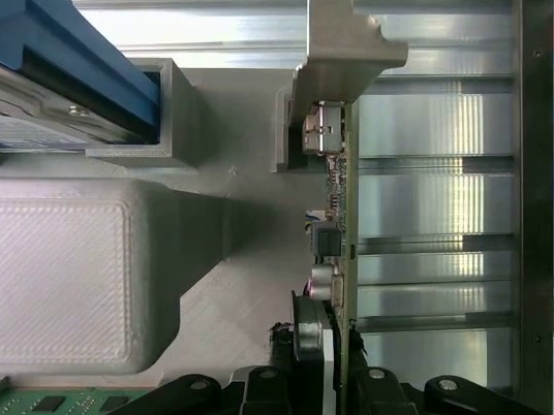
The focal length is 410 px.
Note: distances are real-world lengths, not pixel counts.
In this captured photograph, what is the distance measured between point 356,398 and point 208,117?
0.461 feet

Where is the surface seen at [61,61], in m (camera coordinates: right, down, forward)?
(-0.049, -0.033, 0.095)

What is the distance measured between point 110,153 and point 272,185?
0.238 feet

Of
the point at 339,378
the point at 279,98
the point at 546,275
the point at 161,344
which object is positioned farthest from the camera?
the point at 546,275

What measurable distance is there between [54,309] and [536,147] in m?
0.199

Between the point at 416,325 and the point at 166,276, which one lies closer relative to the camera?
the point at 166,276

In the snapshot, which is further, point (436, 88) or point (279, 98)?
point (436, 88)

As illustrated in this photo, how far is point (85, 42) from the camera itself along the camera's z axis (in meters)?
0.104

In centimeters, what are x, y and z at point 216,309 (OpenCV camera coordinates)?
(-2.9, 5.0, 19.8)

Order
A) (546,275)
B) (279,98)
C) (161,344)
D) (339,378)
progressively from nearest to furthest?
1. (161,344)
2. (339,378)
3. (279,98)
4. (546,275)

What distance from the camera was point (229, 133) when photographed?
196mm

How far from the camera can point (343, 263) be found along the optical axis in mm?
126

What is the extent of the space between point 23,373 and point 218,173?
14.4 centimetres

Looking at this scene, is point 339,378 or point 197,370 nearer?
point 339,378

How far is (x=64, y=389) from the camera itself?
0.195 m

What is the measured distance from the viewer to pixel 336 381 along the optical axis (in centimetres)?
12.0

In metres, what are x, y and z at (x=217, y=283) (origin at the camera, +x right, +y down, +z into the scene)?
(-0.029, 0.037, 0.197)

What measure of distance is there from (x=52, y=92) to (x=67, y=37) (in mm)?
13

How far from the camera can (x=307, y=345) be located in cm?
12.3

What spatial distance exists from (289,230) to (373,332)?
0.068 meters

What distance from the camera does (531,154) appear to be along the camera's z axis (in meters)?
0.181

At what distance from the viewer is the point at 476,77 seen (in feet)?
0.651

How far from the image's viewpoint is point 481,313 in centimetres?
20.0
